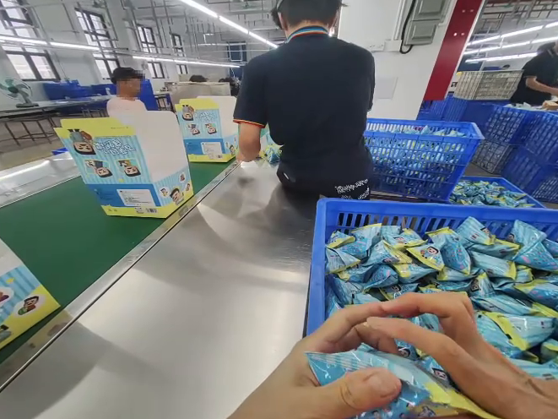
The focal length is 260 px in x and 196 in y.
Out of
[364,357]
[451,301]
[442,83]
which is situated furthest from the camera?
[442,83]

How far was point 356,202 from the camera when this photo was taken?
1.874 feet

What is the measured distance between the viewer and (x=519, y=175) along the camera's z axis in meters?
2.275

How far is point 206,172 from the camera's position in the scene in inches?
49.98

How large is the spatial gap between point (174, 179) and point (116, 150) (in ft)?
0.622

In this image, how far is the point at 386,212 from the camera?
576 mm

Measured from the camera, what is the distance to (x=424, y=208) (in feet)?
1.825

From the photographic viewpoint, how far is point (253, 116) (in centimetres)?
78.9

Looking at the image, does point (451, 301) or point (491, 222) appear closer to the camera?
point (451, 301)

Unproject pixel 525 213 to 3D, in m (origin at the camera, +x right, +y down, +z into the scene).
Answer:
(0.483, 0.010, 0.539)

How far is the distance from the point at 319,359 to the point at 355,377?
2.8 centimetres

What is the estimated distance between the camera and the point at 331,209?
1.888 feet

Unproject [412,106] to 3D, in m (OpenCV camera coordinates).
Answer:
(1.078, -1.115, 2.149)

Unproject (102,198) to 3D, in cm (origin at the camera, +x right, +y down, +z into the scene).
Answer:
(-52.0, -4.5, 75.1)

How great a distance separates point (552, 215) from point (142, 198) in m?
0.940

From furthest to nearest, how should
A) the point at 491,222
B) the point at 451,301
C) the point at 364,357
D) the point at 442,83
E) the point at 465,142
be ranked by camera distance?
1. the point at 442,83
2. the point at 465,142
3. the point at 491,222
4. the point at 451,301
5. the point at 364,357

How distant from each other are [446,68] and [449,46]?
0.577 ft

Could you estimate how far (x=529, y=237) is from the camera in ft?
1.750

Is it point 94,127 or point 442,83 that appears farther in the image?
point 442,83

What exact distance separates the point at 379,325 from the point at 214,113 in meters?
1.154

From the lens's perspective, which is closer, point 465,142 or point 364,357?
point 364,357

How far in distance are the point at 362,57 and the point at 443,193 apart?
2.895 ft

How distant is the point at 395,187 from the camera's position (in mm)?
1309
